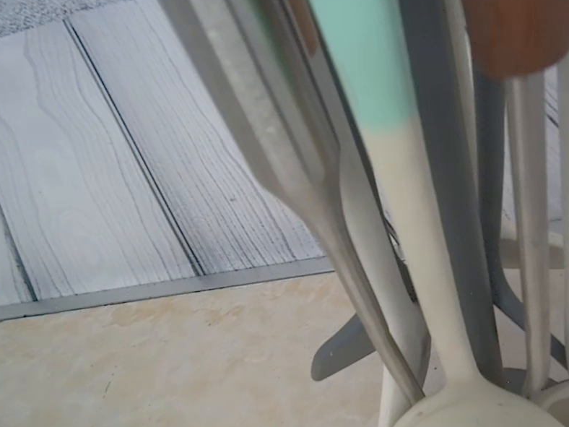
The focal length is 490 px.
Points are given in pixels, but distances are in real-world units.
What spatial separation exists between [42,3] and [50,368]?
1.055 feet

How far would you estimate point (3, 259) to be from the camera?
2.056 feet

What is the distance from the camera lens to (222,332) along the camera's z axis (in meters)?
0.49

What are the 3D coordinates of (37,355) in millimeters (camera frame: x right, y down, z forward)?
(-249, 145, 582)

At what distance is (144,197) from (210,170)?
0.08 meters

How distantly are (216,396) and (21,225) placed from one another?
28.5 cm

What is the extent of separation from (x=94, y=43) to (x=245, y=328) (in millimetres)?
247

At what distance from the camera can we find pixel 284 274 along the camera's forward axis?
50.7 cm

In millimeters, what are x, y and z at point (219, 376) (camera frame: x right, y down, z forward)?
(-55, 138, 452)

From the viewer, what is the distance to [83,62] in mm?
455

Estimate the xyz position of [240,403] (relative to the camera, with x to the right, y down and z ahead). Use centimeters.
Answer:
(-3.5, 15.2, 42.2)

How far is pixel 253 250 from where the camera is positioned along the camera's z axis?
534 mm

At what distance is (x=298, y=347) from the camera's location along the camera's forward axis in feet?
1.43

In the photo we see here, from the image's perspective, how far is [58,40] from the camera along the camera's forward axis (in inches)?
17.65

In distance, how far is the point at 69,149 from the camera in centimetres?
51.2

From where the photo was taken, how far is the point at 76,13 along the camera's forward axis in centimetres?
43.1

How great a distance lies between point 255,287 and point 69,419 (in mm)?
199
